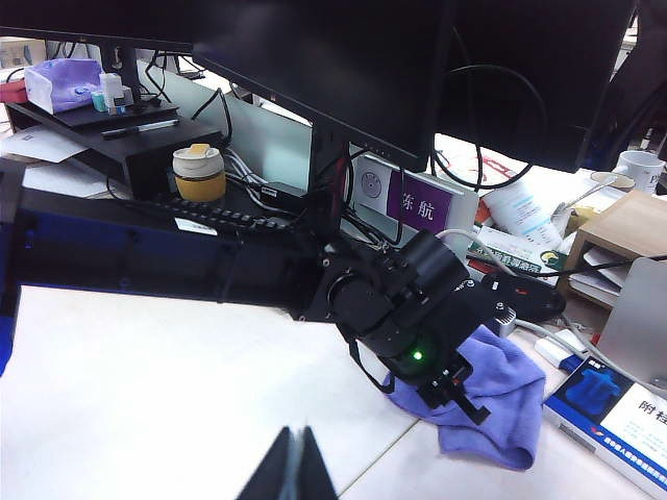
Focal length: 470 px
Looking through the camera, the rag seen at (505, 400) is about 524 millimetres away.
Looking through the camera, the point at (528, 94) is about 622 millimetres away.
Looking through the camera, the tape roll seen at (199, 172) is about 802 millimetres away.
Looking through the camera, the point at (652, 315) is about 532 millimetres away.
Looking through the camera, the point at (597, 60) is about 554 millimetres away.
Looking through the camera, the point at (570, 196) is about 821 millimetres away.
